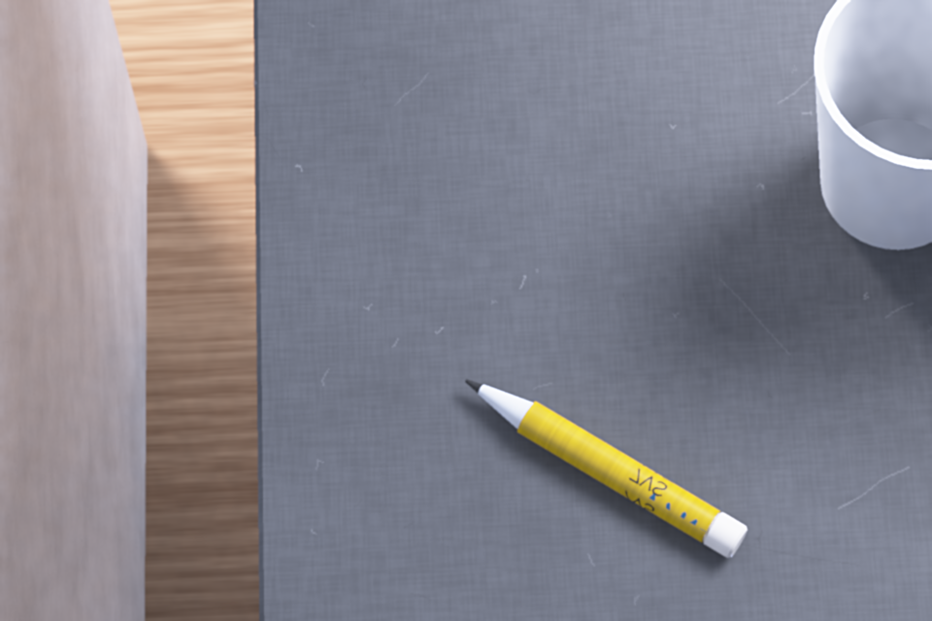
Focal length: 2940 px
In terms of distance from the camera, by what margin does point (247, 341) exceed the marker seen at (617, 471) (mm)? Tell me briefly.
It's 953 millimetres farther away.
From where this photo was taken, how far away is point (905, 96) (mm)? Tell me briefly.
Estimated at 1139 millimetres.
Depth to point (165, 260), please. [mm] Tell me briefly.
2067 millimetres.
